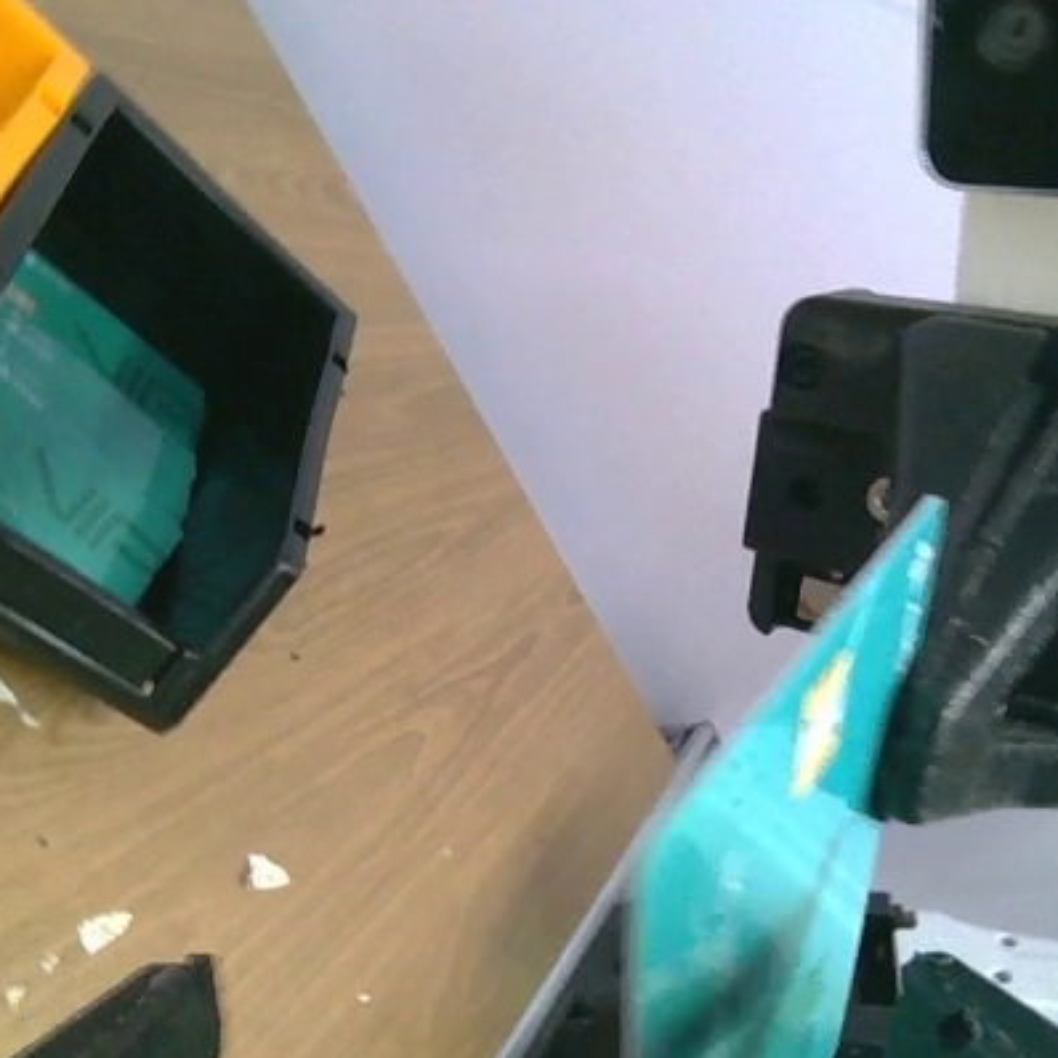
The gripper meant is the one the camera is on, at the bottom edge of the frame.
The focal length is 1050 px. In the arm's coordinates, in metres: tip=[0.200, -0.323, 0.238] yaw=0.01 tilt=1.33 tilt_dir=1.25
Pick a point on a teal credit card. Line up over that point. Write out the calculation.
Teal credit card: pixel (753, 875)
Where the gripper would land: (549, 1023)
Offset right in the image ≈ -0.005 m (measured in the arm's xy plane; from this camera angle, the point appears right of the landing spot)
Offset up in the image ≈ 0.004 m
Image right, in the arm's axes = (cos(yaw), sin(yaw)) = (cos(0.01), sin(0.01)) = (1.000, 0.010)
Image up, in the arm's axes = (-sin(yaw), cos(yaw)) = (-0.010, 1.000)
Move = offset right × image right + offset up × image up = -0.005 × (1.000, 0.010) + 0.004 × (-0.010, 1.000) = (-0.005, 0.004) m
New position = tip + move = (0.200, -0.323) + (-0.005, 0.004) = (0.195, -0.319) m
Distance to move = √((-0.005)² + 0.004²) = 0.006 m
Lined up to begin with (within 0.02 m)? 0.006 < 0.02, so yes
